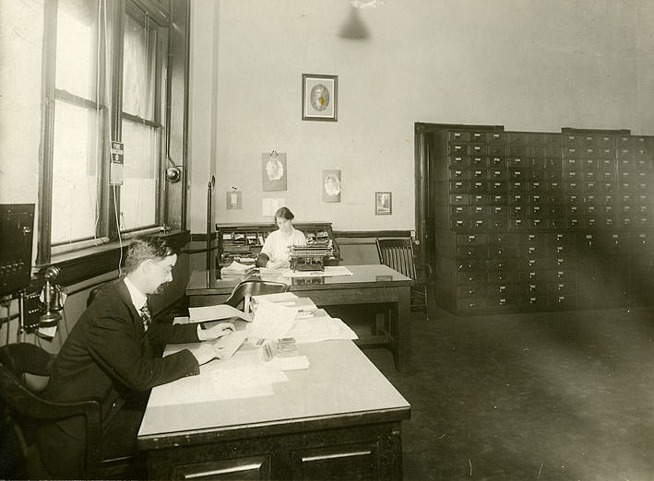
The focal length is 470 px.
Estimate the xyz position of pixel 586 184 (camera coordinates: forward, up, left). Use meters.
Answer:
(5.74, 0.69, -3.19)

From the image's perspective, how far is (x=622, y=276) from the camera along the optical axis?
228 inches

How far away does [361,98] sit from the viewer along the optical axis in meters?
5.67

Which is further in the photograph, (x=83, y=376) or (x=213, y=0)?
(x=213, y=0)

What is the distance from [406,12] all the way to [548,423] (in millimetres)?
4932

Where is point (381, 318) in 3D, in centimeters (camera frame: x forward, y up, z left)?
(430, -72, -50)

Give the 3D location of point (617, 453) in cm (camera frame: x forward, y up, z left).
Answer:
(241, -111, -151)

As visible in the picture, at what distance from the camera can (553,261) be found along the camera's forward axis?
564 centimetres

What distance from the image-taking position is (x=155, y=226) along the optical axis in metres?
4.37

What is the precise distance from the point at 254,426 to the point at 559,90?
6.47 meters

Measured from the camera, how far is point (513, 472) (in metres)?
2.25

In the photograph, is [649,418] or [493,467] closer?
[493,467]

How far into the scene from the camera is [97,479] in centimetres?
147

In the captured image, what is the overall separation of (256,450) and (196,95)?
4411mm

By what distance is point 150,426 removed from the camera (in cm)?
117

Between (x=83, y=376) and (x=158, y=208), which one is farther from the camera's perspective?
(x=158, y=208)

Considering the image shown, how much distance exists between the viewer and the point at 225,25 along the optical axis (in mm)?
5324

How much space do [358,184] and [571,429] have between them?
3.65 metres

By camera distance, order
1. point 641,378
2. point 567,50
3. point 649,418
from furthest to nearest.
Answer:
point 567,50
point 641,378
point 649,418

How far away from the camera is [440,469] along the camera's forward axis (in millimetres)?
2279

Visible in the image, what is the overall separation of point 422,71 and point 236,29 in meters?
2.29

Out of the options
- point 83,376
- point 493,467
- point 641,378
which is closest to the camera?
point 83,376

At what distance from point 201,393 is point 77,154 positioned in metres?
2.06
